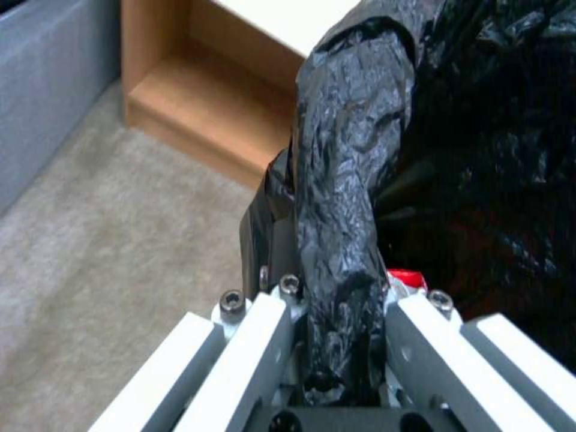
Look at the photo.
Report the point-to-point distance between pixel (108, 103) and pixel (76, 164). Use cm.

16.1

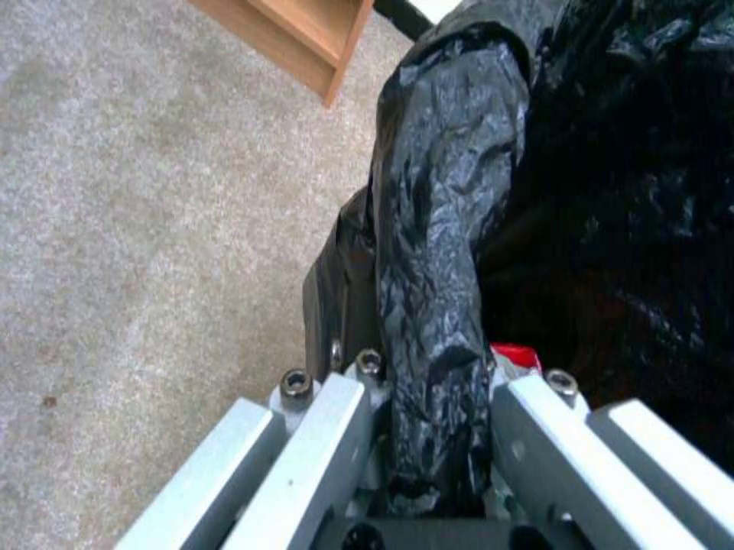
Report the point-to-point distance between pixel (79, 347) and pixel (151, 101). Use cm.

24.3

